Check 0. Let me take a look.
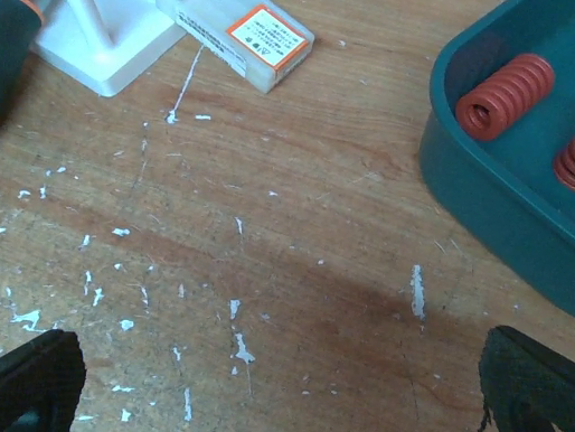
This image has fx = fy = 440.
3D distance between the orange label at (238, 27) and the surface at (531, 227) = 7.8 in.
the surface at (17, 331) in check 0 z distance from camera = 8.0 in.
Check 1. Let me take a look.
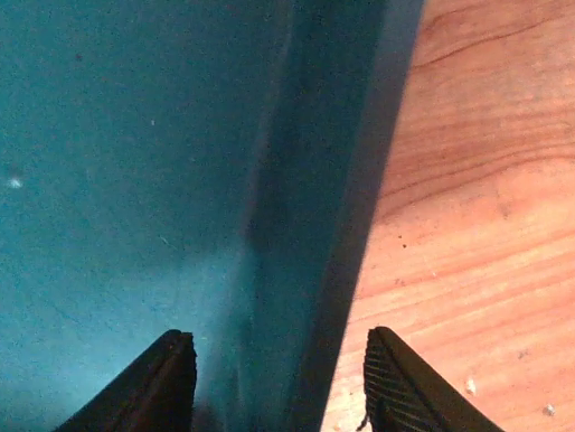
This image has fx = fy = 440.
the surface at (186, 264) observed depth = 4.9 in.
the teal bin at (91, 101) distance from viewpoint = 4.6 in.
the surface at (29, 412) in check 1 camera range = 5.0 in.
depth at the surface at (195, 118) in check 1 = 4.7 in.
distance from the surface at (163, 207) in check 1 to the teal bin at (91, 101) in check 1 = 1.4 in.
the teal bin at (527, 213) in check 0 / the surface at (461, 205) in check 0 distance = 1.6 in.
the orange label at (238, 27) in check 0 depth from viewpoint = 10.4 in.
